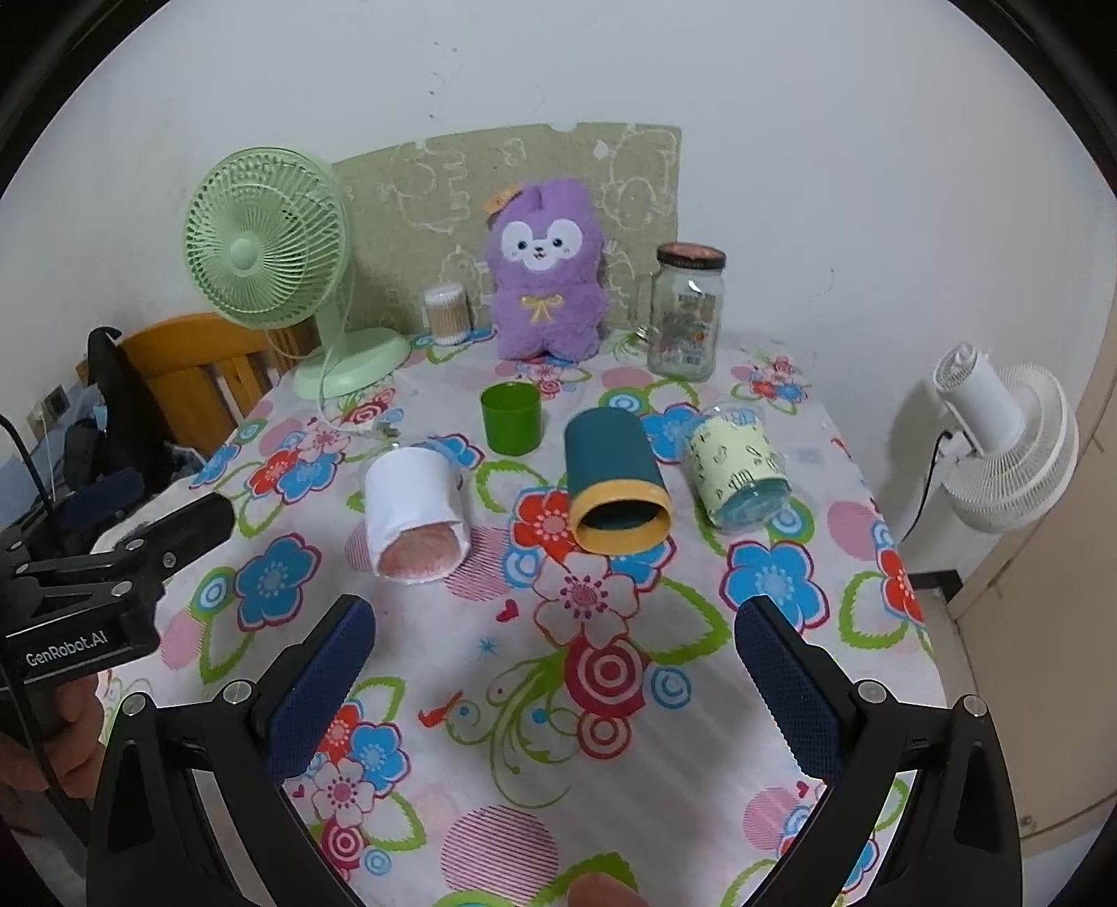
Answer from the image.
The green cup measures 4.9 centimetres across.
